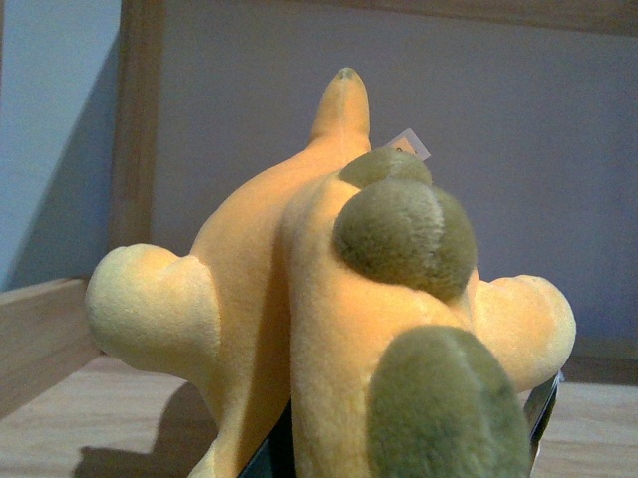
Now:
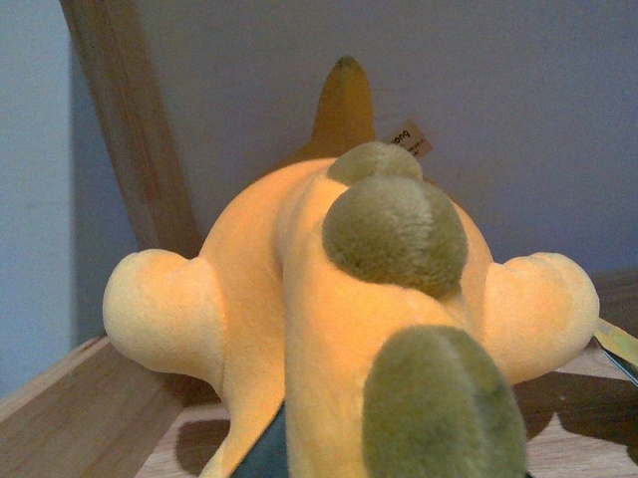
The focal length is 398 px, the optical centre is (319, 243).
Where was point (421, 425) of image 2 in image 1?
on the gripper
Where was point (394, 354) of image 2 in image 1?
on the gripper
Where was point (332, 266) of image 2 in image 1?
moved
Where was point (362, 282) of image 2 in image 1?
moved
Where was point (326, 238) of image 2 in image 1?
moved
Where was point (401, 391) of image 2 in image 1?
on the gripper
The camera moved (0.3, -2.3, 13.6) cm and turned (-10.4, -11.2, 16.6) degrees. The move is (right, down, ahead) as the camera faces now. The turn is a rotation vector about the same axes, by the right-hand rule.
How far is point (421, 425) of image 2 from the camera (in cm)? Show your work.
Same point in image 1: it moves with the camera, so can't triangulate
Depth ≈ 4.5 cm
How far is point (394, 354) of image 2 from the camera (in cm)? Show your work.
Same point in image 1: it moves with the camera, so can't triangulate
Depth ≈ 5.3 cm
